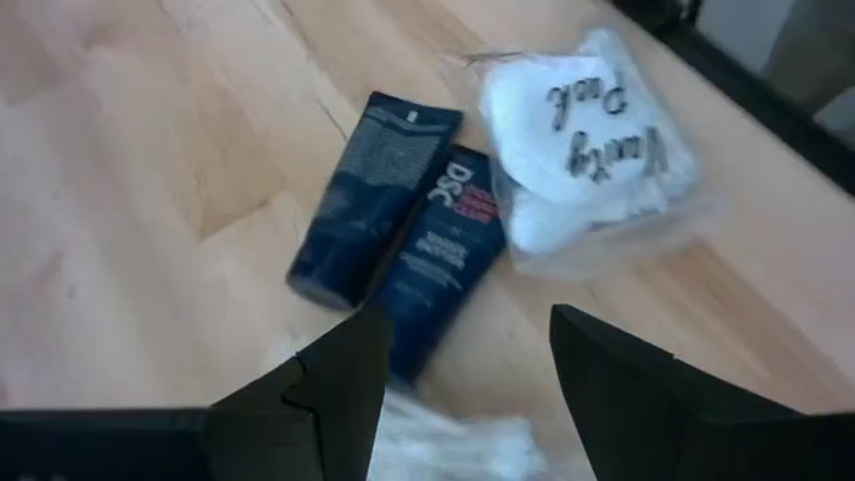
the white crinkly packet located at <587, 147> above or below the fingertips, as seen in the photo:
Above.
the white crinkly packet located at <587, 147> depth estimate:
6.4 inches.
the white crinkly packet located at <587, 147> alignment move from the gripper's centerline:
Right 1.9 inches, up 1.4 inches.
